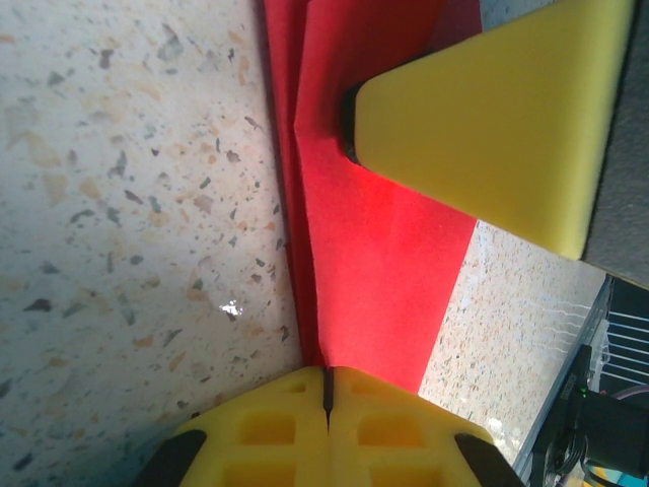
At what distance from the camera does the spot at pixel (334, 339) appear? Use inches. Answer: 4 inches
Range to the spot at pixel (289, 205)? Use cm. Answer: 8 centimetres
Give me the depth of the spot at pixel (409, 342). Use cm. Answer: 13 centimetres
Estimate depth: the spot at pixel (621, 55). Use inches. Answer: 2 inches
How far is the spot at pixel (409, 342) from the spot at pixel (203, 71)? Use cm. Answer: 10 centimetres
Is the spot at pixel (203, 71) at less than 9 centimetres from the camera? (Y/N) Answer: Y
